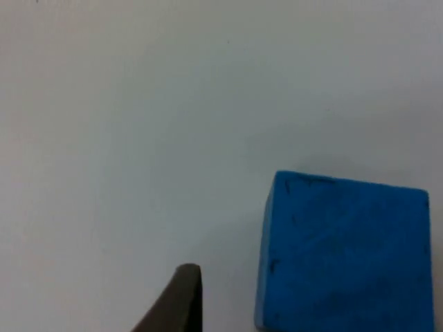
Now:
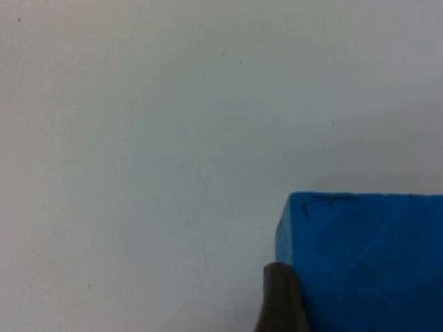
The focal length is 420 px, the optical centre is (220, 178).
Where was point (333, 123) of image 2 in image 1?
[326, 113]
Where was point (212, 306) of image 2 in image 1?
[212, 274]
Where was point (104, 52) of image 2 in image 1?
[117, 39]
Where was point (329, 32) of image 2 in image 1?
[327, 27]
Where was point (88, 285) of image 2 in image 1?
[102, 252]
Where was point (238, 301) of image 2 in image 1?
[235, 270]
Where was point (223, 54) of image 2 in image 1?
[228, 44]
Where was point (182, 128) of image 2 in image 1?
[188, 113]
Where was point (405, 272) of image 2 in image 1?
[379, 246]
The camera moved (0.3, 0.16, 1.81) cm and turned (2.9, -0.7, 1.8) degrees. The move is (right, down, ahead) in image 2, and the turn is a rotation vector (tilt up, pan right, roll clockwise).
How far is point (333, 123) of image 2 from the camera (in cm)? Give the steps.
Same point in image 1: (326, 113)
Lens distortion: small
With the camera's turn undone = (326, 113) rotated by (-2.9, 0.7, -1.8) degrees = (329, 131)
Shift in y = 131 - 123 = 8 px, too small to triangulate
Depth: about 18.2 cm
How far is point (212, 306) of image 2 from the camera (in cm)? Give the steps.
Same point in image 1: (212, 274)
Lens distortion: small
With the camera's turn undone = (212, 274) rotated by (-2.9, 0.7, -1.8) degrees = (220, 297)
Shift in y = 297 - 306 = -9 px, too small to triangulate
Depth: about 15.4 cm
